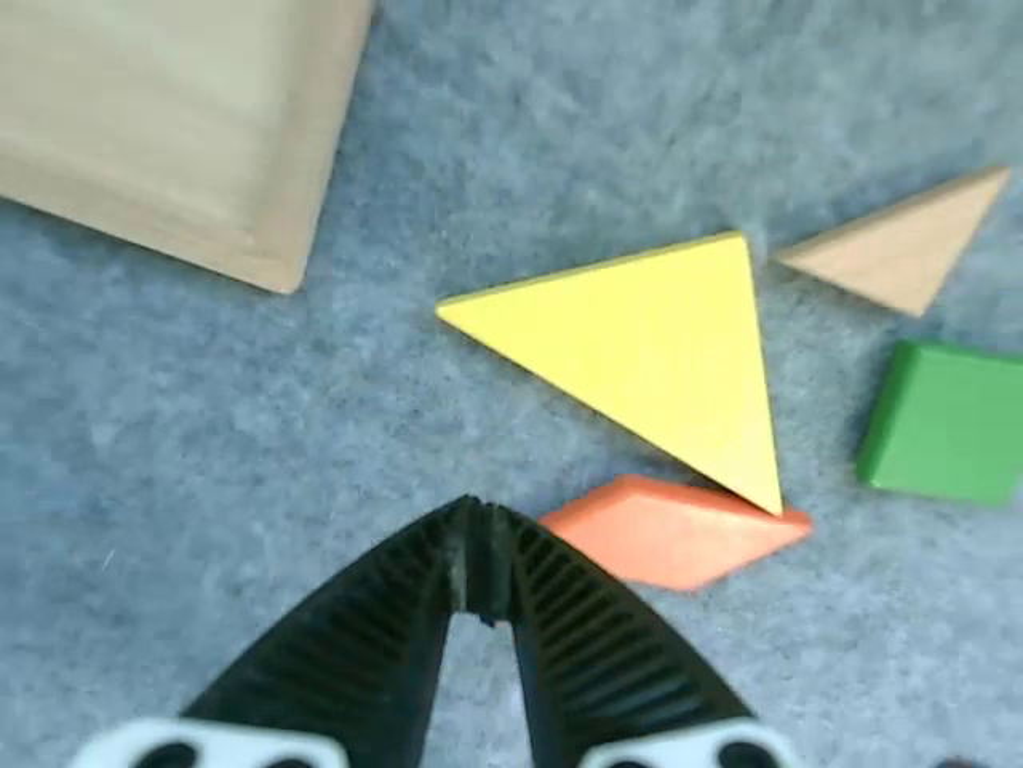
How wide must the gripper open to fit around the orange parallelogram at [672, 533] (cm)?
2.7 cm
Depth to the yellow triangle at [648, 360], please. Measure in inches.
6.3 in
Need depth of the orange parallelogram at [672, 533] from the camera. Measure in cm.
17.6 cm
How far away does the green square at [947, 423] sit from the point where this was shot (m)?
0.164 m
